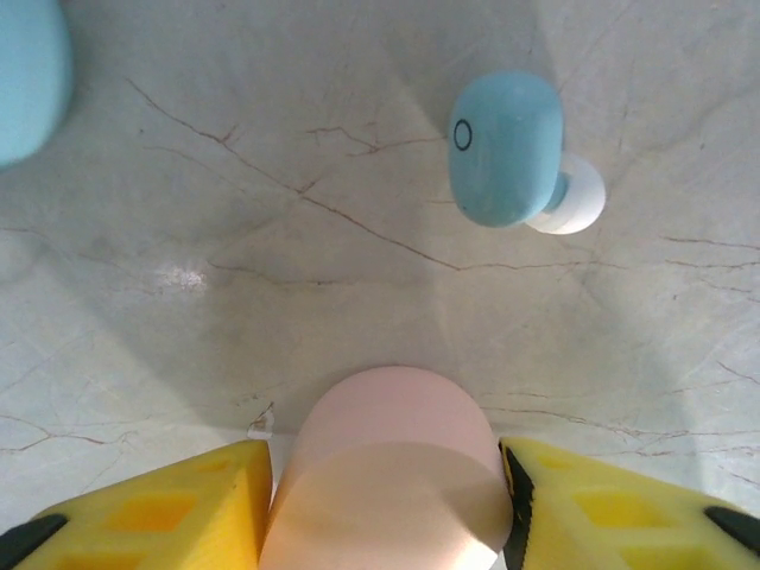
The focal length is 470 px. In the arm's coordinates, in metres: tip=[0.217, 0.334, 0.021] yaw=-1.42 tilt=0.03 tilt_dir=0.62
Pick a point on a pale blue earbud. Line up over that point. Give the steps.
Pale blue earbud: pixel (511, 149)
Spot straight below the gripper: (381, 462)
Error right in the image: about 0.017 m
Error up in the image: about 0.061 m
Image right, in the arm's axes = (cos(yaw), sin(yaw)) = (cos(-1.42), sin(-1.42)) = (0.150, -0.989)
Image up, in the arm's axes = (-sin(yaw), cos(yaw)) = (0.989, 0.150)
Move = error right * image right + error up * image up = 0.017 * (0.150, -0.989) + 0.061 * (0.989, 0.150) = (0.063, -0.008) m
New position = tip + move = (0.217, 0.334) + (0.063, -0.008) = (0.280, 0.326) m
Distance to move = sqrt(0.063^2 + (-0.008)^2) = 0.064 m
Lined up before the move (within 0.02 m)? 0.064 >= 0.02, so no
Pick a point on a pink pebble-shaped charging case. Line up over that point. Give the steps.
Pink pebble-shaped charging case: pixel (392, 462)
Spot straight below the gripper: (381, 462)
Error right in the image: about 0.002 m
Error up in the image: about 0.009 m
Image right, in the arm's axes = (cos(yaw), sin(yaw)) = (cos(-1.42), sin(-1.42)) = (0.150, -0.989)
Image up, in the arm's axes = (-sin(yaw), cos(yaw)) = (0.989, 0.150)
Move = error right * image right + error up * image up = 0.002 * (0.150, -0.989) + 0.009 * (0.989, 0.150) = (0.009, -0.001) m
New position = tip + move = (0.217, 0.334) + (0.009, -0.001) = (0.226, 0.333) m
Distance to move = sqrt(0.009^2 + (-0.001)^2) = 0.009 m
Lined up before the move (within 0.02 m)? 0.009 < 0.02, so yes
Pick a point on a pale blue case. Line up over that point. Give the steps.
Pale blue case: pixel (24, 70)
Spot straight below the gripper: (381, 462)
Error right in the image: about -0.044 m
Error up in the image: about 0.071 m
Image right, in the arm's axes = (cos(yaw), sin(yaw)) = (cos(-1.42), sin(-1.42)) = (0.150, -0.989)
Image up, in the arm's axes = (-sin(yaw), cos(yaw)) = (0.989, 0.150)
Move = error right * image right + error up * image up = -0.044 * (0.150, -0.989) + 0.071 * (0.989, 0.150) = (0.064, 0.054) m
New position = tip + move = (0.217, 0.334) + (0.064, 0.054) = (0.281, 0.388) m
Distance to move = sqrt(0.064^2 + 0.054^2) = 0.084 m
Lined up before the move (within 0.02 m)? 0.084 >= 0.02, so no
